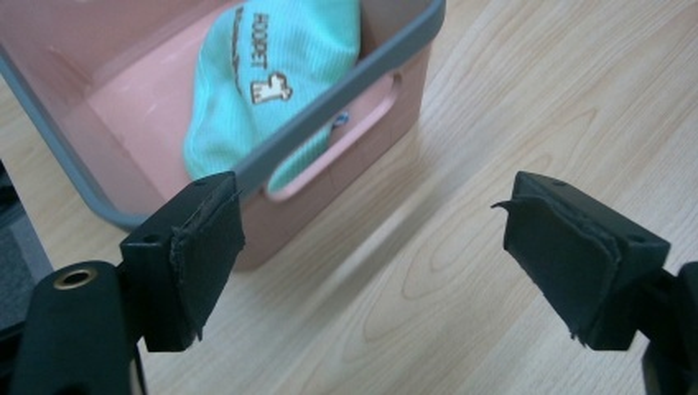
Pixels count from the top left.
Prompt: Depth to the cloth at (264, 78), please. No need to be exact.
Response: The depth is 21 cm.

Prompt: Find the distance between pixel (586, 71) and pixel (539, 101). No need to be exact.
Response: About 4 cm apart.

